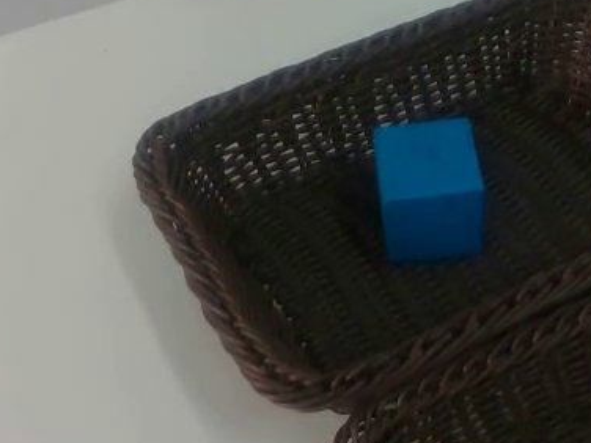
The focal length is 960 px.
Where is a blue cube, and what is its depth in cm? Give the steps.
Pixel: (431, 184)
Edges: (423, 123), (439, 259)
Span in pixels = √((439 − 423)² + (259 − 123)²) = 137 px
True span ≈ 6.9 cm
Distance from the camera = focal length × true span / span in pixels = 960 × 6.9 / 137 = 48.4 cm
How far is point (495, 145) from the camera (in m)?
0.55
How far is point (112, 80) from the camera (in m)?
0.60
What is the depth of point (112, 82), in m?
0.60
